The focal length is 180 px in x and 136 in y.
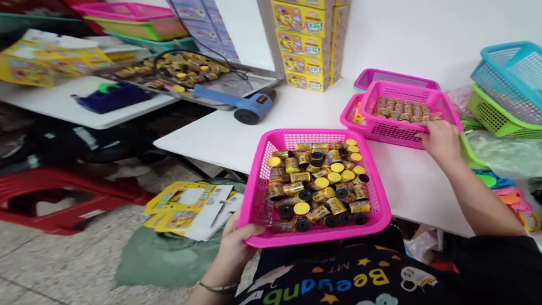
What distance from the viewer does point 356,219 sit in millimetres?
342

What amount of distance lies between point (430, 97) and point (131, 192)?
1.723 metres

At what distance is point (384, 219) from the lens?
0.945 ft

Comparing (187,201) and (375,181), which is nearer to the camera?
(375,181)

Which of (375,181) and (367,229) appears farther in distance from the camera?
(375,181)

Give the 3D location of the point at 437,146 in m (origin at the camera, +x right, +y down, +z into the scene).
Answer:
(0.322, -0.019, 0.276)

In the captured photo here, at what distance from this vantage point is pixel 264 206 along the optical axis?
1.322 ft

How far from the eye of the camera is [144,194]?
148.7cm

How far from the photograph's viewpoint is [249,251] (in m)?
0.344

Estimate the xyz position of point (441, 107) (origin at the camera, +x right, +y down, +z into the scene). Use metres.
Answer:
(0.554, -0.214, 0.461)

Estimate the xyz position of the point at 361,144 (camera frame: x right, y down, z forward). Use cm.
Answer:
(22.5, -3.1, 44.0)

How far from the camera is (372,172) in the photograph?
1.212 feet

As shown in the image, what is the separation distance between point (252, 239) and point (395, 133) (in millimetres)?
418

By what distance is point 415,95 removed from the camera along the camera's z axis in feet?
1.732

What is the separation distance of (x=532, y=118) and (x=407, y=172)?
1.224 ft

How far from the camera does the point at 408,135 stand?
1.228ft

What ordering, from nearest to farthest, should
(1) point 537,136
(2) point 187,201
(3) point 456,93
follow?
(1) point 537,136 < (3) point 456,93 < (2) point 187,201

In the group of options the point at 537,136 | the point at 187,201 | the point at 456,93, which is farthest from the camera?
the point at 187,201

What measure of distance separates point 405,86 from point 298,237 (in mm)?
702

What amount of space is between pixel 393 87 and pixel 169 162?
5.312 feet

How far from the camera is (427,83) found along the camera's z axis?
0.608 meters

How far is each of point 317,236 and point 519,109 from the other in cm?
63.6

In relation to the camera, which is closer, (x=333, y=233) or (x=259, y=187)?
(x=333, y=233)
